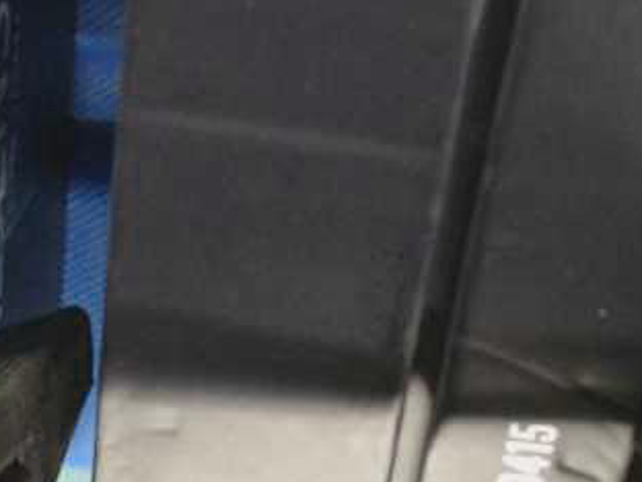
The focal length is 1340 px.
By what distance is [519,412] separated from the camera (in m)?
0.130

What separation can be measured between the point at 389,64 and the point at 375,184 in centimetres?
1.4

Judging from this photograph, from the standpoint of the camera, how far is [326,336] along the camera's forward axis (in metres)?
0.110

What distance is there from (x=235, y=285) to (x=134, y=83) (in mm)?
20

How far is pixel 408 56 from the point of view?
116 mm

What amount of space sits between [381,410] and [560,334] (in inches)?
0.73

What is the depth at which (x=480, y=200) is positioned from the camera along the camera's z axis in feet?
0.374

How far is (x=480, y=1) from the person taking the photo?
10.2cm

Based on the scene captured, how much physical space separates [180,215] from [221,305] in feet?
0.033

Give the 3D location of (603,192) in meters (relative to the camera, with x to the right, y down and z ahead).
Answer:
(0.026, -0.004, 0.122)

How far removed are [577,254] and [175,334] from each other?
1.53 inches

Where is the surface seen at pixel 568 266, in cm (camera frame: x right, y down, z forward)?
(2.3, 0.2, 12.5)

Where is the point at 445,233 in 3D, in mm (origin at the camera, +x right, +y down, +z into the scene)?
(10, -1, 110)

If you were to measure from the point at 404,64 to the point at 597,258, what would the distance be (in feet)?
0.087

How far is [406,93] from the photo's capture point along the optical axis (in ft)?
0.364

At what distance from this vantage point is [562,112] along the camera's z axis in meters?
0.114

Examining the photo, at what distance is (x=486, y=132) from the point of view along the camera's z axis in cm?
11.6

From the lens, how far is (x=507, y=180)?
0.118 m
